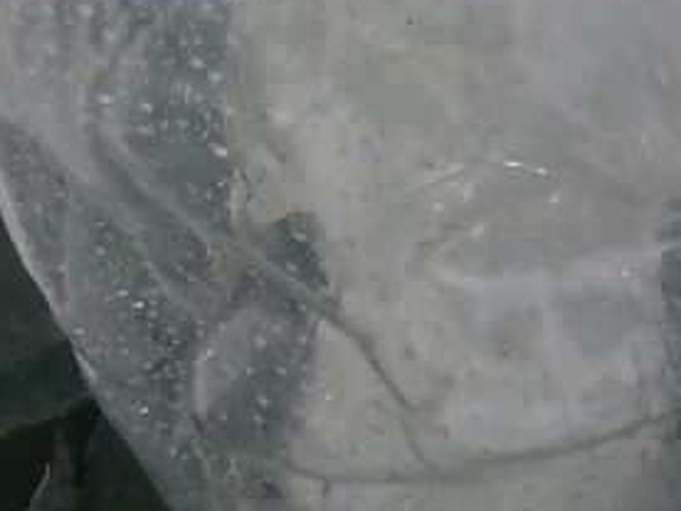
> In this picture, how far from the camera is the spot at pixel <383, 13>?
0.300m
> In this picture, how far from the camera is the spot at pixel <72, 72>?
0.323m
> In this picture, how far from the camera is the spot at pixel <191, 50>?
0.318m
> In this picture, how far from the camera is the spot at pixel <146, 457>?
0.096m
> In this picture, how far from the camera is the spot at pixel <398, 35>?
0.298m
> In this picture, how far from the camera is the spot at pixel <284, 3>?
0.310m
